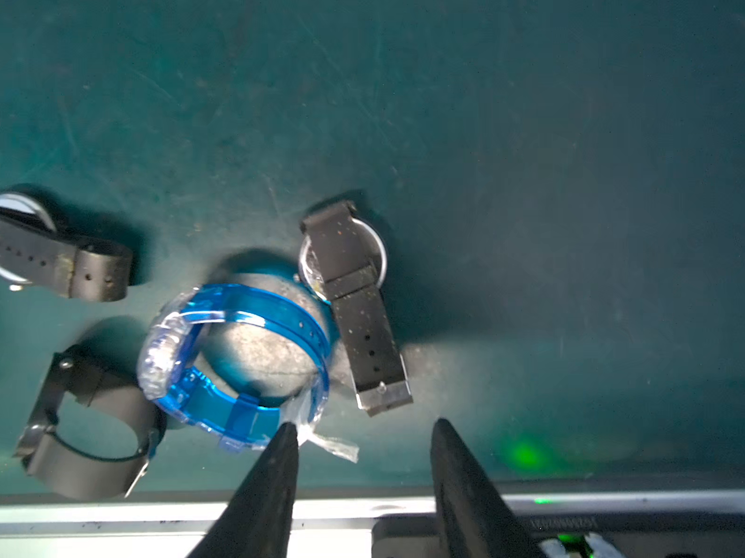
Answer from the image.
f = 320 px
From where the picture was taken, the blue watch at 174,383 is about 132 mm away.
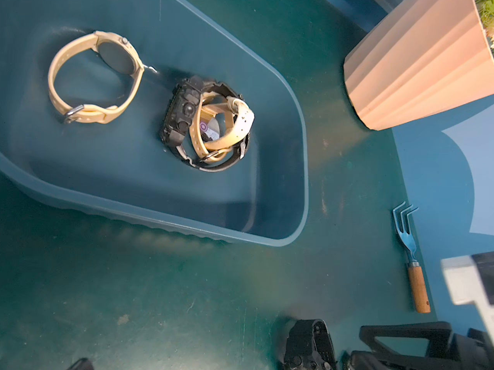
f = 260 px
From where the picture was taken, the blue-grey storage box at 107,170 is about 200 mm away.
